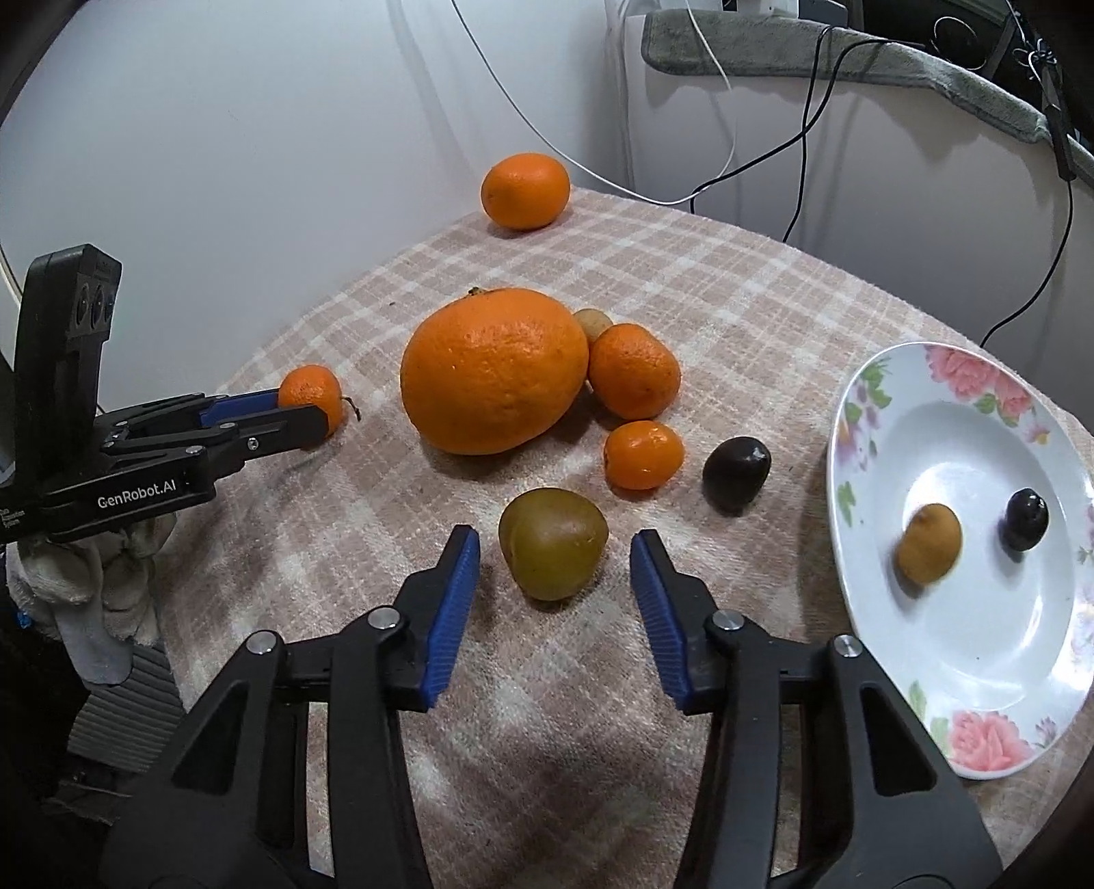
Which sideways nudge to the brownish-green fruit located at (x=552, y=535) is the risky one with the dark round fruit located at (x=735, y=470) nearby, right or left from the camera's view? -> right
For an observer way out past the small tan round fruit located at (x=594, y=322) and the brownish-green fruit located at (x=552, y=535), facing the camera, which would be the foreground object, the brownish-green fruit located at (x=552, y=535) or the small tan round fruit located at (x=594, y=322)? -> the small tan round fruit
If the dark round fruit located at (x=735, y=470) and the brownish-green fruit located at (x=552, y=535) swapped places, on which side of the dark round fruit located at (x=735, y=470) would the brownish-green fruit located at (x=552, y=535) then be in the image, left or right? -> right
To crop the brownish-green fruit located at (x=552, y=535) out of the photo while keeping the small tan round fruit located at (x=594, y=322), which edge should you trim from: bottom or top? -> bottom
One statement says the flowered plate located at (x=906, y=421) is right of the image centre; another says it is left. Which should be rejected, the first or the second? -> the second
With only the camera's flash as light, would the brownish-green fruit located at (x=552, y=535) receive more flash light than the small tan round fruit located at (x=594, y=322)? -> yes
